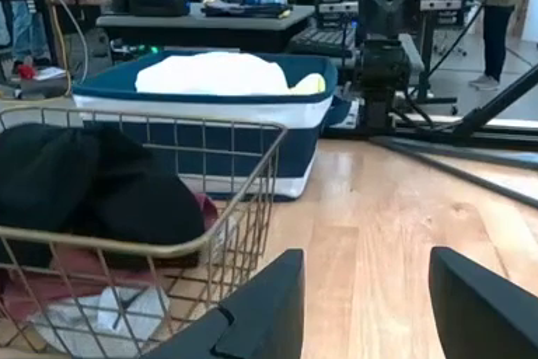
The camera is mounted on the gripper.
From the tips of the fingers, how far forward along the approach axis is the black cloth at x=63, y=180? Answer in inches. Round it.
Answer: 7
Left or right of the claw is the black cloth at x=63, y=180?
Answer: left
